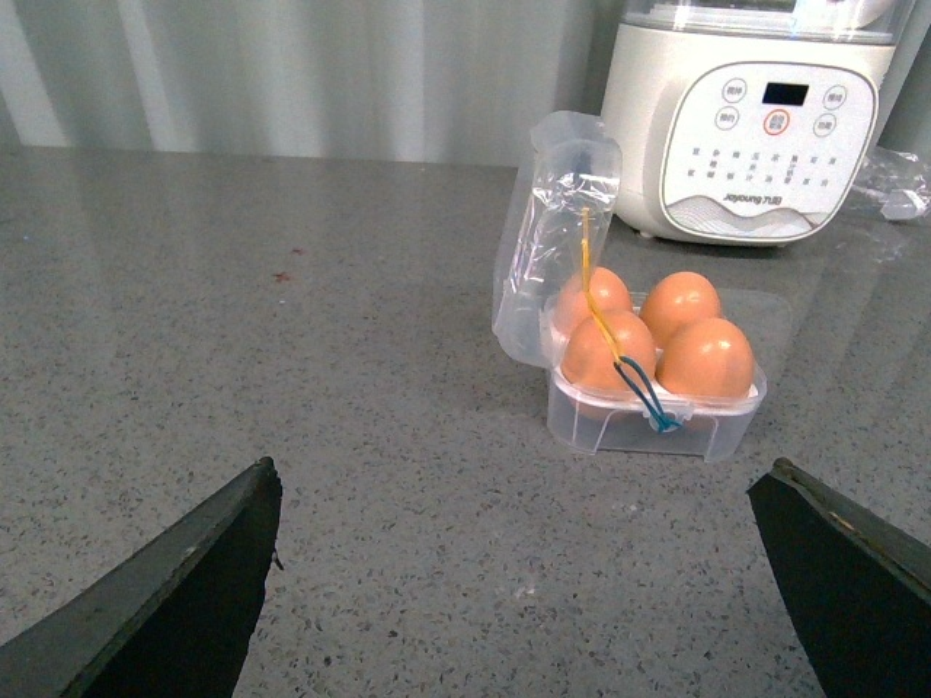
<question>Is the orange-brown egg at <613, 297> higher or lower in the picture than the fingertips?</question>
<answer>higher</answer>
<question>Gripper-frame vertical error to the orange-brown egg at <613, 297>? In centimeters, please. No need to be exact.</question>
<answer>down 5 centimeters</answer>
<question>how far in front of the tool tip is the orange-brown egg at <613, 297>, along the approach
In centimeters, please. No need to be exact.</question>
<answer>roughly 18 centimeters</answer>
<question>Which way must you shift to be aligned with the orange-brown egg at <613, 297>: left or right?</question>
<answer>right</answer>
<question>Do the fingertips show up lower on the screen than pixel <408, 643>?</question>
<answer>no</answer>
